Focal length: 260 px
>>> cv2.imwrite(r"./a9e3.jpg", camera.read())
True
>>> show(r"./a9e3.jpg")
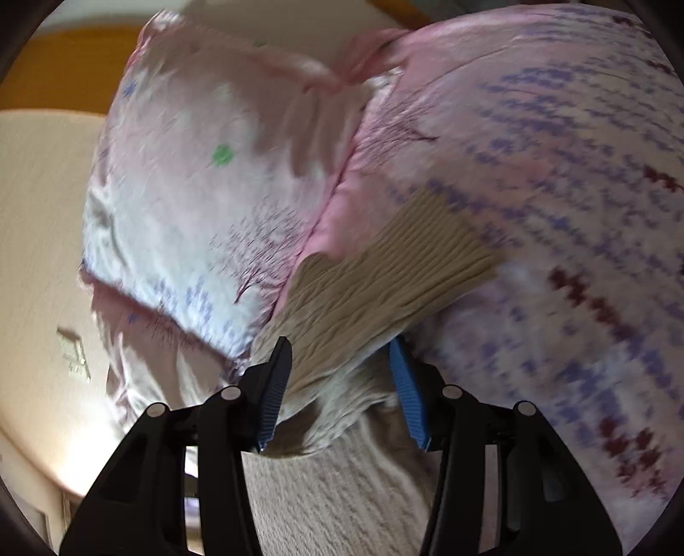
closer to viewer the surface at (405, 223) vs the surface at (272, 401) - The surface at (272, 401)
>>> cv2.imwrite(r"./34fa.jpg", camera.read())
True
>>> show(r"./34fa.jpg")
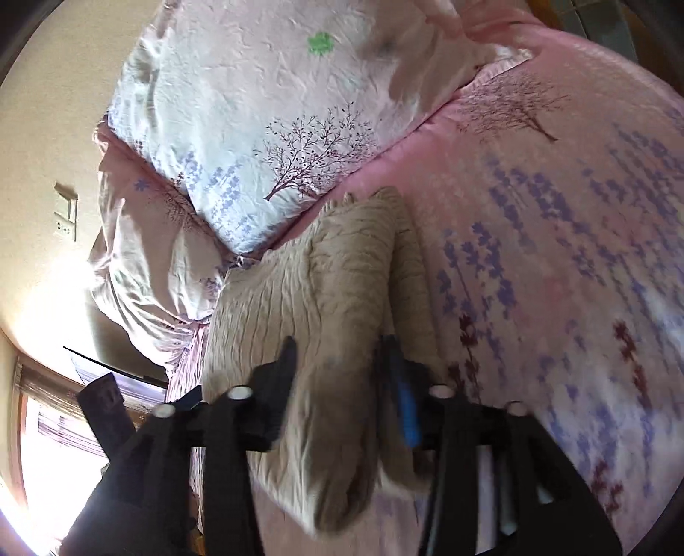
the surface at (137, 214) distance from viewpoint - 30.1 centimetres
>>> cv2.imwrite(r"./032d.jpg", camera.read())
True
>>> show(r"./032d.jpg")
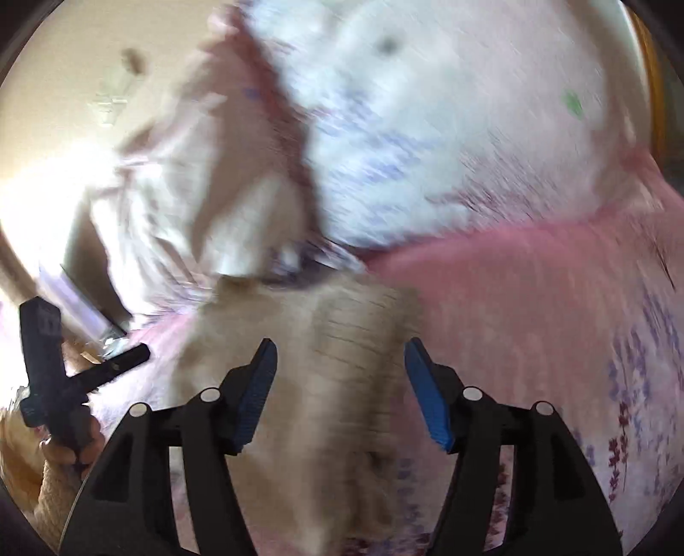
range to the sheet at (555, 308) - 16.4 centimetres
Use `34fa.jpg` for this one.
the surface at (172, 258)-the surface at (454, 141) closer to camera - The surface at (454, 141)
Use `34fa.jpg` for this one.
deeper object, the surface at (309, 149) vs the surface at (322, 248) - The surface at (309, 149)
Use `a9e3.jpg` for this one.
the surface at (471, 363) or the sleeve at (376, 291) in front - The surface at (471, 363)
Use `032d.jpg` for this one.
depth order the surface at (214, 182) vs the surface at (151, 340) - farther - The surface at (151, 340)
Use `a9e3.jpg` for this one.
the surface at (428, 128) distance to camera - 16.6 centimetres
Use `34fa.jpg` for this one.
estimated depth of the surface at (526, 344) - 10.3 centimetres
